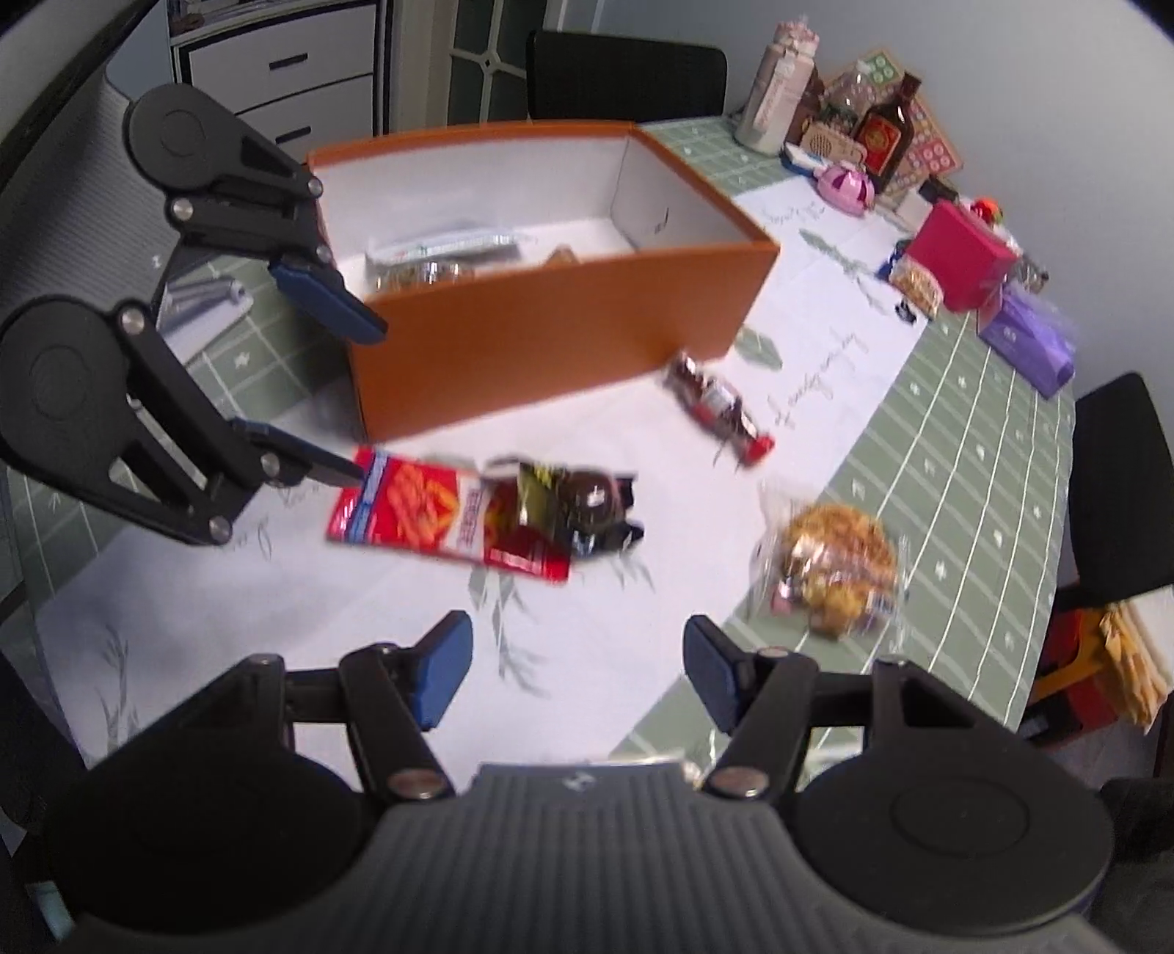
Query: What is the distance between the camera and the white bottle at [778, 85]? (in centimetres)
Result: About 62.9 centimetres.
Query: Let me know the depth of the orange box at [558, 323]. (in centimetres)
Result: About 31.9 centimetres.
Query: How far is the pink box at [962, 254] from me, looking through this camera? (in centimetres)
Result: About 55.8 centimetres.
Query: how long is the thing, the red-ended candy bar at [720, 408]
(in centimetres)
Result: About 9.9 centimetres.
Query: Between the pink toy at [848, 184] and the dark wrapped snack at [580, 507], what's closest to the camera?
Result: The dark wrapped snack.
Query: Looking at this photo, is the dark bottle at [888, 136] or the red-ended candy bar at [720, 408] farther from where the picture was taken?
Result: The dark bottle.
